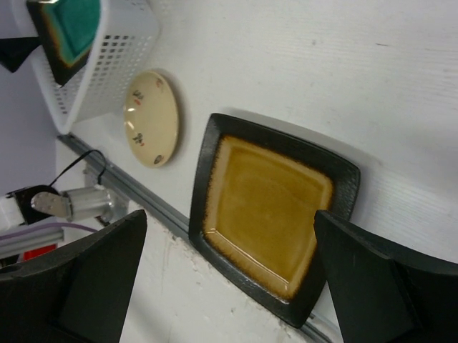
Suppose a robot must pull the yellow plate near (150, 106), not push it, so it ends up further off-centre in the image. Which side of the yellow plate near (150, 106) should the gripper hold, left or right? left
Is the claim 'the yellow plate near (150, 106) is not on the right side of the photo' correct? yes
